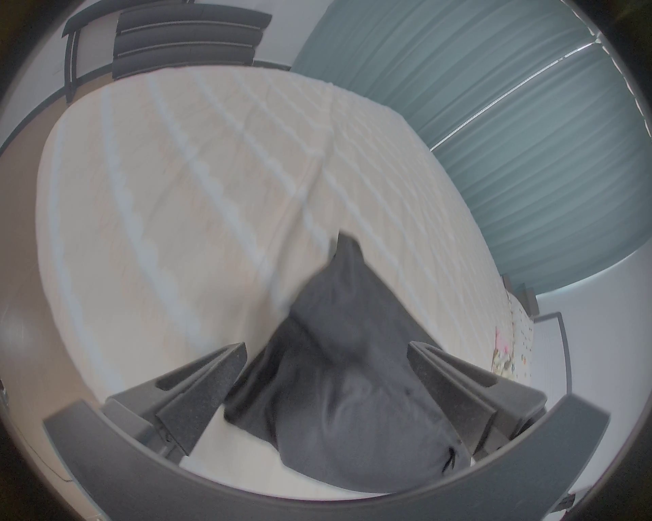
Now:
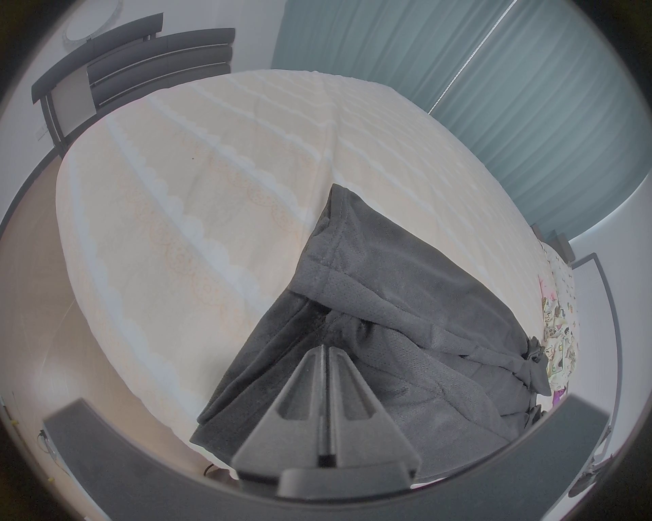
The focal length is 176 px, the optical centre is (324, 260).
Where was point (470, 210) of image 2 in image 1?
[439, 261]
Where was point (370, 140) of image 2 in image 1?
[356, 177]
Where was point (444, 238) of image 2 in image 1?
[400, 292]
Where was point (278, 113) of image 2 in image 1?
[269, 129]
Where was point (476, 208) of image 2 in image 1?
[447, 259]
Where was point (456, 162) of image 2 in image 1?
[440, 207]
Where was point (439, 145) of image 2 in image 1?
[429, 188]
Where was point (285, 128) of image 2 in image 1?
[269, 150]
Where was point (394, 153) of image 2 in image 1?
[376, 194]
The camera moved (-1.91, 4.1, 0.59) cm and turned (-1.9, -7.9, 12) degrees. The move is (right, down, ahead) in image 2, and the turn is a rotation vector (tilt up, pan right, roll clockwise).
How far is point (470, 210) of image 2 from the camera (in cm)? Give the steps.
Same point in image 1: (439, 261)
Lens distortion: too large to triangulate
Estimated depth ≈ 29.4 cm
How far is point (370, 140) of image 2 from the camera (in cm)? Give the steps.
Same point in image 1: (356, 177)
Lens distortion: too large to triangulate
Estimated depth ≈ 25.3 cm
